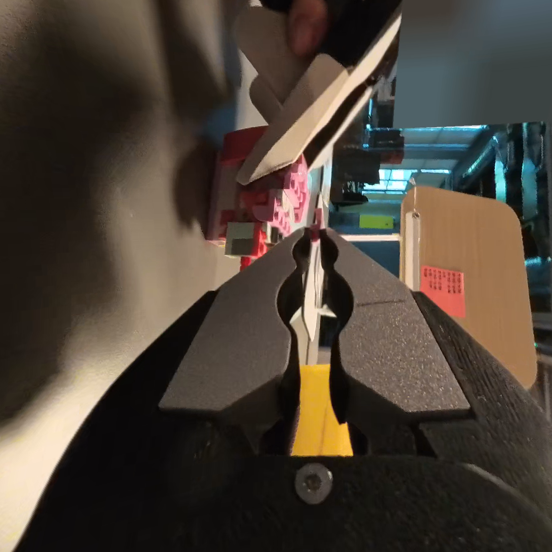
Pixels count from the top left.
Kindly provide the distance between point (80, 107) and point (334, 188). In cm, please.
465.4
Seen from the camera, which is farther off, point (218, 83) or point (334, 188)?
point (334, 188)
How much farther into the scene does point (287, 42) lie than point (80, 107) (cm)?
4.9
From this vantage point, how far off is point (221, 230) (cm)?
16.2
So how far away from us is point (258, 269) in this picture (cm)?
10.7
From this vantage point, how far off is point (551, 188) (cm)?
252.5
Say how far point (221, 230) is from point (258, 269). In cm, please.
6.2
